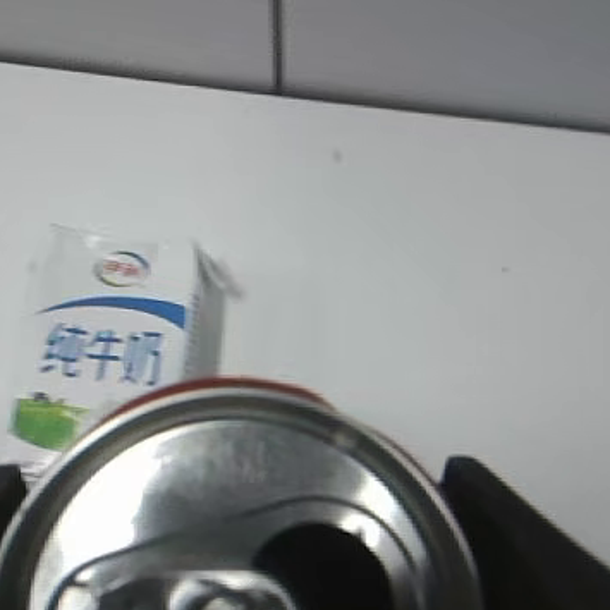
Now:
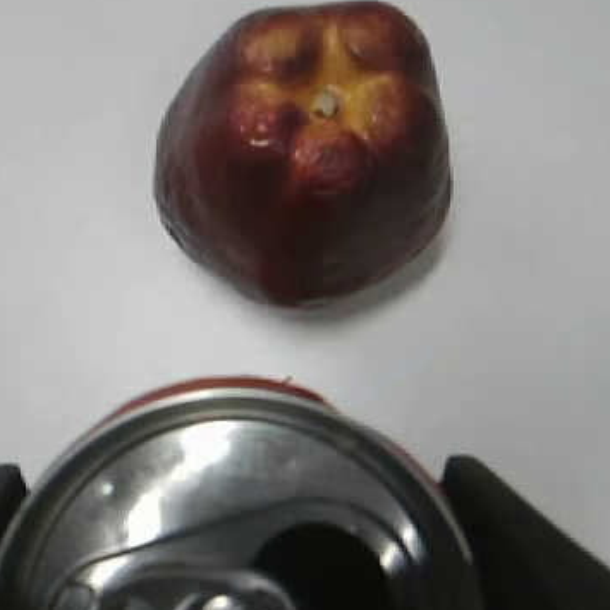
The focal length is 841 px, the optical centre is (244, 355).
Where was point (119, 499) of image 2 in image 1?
moved
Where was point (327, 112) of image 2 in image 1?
out of view
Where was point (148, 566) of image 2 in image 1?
moved
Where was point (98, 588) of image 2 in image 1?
moved
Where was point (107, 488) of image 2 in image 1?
moved
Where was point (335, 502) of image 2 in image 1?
moved
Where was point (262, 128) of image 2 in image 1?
out of view
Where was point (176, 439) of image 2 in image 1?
moved
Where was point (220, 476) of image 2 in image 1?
moved
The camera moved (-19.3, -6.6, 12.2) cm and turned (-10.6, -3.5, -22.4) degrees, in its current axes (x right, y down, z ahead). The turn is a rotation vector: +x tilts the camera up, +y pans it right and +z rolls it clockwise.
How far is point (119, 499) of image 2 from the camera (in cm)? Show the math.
In image 1: it moved, so can't triangulate
Estimated depth ≈ 9.2 cm
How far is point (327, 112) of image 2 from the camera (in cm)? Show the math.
In image 1: out of view, so can't triangulate
Estimated depth ≈ 17.1 cm
